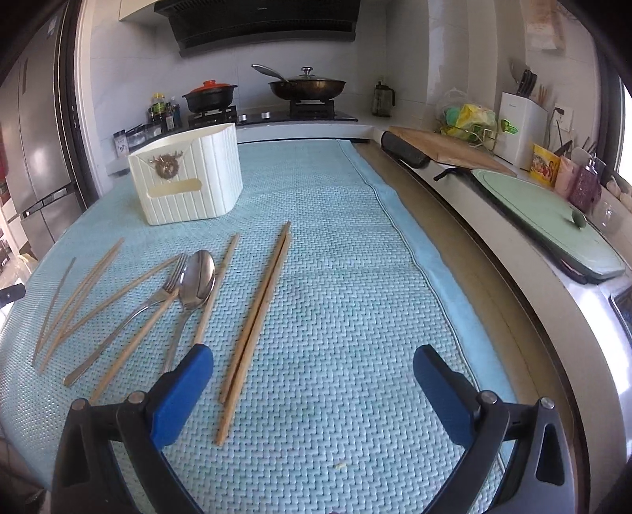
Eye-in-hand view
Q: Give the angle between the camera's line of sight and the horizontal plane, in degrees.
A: 39
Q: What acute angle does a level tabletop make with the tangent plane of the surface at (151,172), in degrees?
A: 86
